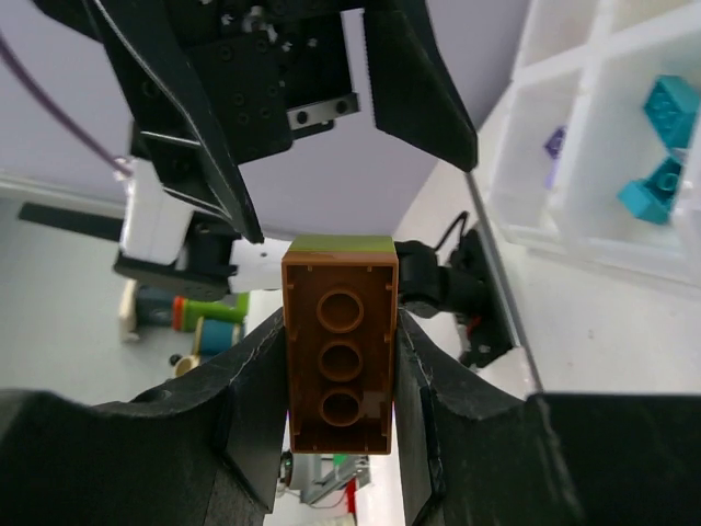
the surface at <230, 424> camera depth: 7.2 cm
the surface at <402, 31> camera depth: 15.1 cm
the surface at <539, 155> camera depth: 49.6 cm
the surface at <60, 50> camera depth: 59.2 cm
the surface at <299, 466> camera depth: 107.4 cm
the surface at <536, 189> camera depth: 50.2 cm
